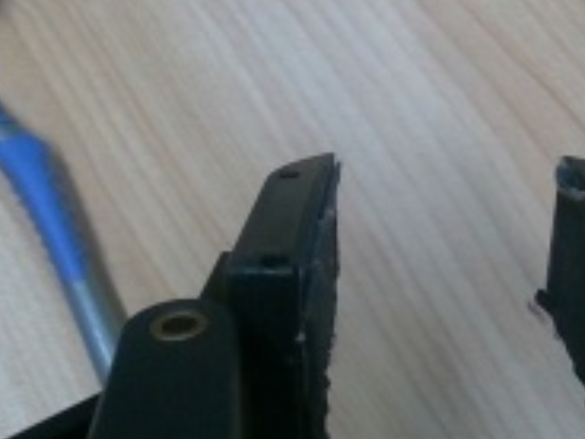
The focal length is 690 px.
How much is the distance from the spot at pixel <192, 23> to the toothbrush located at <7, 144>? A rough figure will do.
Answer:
Approx. 6 cm
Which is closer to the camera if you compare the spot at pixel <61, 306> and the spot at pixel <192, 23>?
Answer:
The spot at pixel <61, 306>
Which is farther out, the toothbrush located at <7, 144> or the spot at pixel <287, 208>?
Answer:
The toothbrush located at <7, 144>
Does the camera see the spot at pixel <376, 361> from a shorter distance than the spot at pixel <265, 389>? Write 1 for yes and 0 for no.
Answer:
0
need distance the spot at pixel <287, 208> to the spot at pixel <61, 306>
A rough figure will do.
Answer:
Approx. 9 cm
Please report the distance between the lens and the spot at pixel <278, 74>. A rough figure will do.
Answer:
Approx. 18 cm
